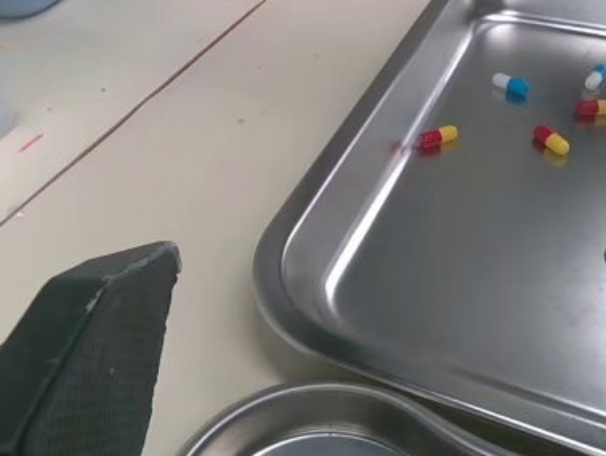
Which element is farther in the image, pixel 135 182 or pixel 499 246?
pixel 135 182

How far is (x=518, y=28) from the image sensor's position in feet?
1.227

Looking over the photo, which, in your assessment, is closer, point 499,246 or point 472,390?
point 472,390

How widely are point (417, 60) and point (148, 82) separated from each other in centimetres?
15.3

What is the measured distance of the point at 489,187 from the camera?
0.278 m

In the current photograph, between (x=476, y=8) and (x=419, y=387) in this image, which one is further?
(x=476, y=8)

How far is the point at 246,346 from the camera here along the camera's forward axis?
0.228 m

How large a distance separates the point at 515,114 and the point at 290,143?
0.115 metres

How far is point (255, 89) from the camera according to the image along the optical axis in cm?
34.9

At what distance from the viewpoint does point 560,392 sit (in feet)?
0.668

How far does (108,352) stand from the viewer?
0.075 meters

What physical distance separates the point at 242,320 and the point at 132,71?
202 millimetres

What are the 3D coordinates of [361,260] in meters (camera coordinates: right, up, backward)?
(0.024, -0.013, -0.256)

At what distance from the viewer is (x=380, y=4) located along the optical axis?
40.7 cm

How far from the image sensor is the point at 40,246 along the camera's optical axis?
0.277 metres

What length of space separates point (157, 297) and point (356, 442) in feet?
0.410

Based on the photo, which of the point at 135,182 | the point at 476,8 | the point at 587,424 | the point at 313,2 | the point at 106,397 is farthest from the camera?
the point at 313,2

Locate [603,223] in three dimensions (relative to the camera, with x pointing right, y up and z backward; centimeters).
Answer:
(12.5, 0.2, -25.5)

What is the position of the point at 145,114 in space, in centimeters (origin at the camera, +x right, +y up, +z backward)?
(-8.4, 6.1, -34.1)

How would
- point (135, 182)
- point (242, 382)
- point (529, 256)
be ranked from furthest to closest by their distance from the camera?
point (135, 182)
point (529, 256)
point (242, 382)

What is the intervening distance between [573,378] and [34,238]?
225 mm

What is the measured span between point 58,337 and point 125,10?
1.340 ft

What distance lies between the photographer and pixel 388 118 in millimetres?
298
